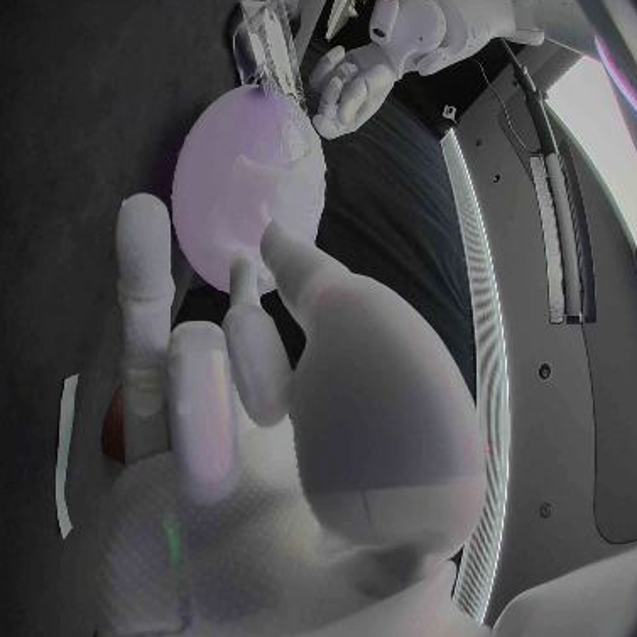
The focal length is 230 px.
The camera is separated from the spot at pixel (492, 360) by 1.2 m.
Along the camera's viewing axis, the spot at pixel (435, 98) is 2.0 m out.
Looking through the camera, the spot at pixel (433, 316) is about 1.2 m away.
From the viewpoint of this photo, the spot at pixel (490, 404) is 1.1 m away.
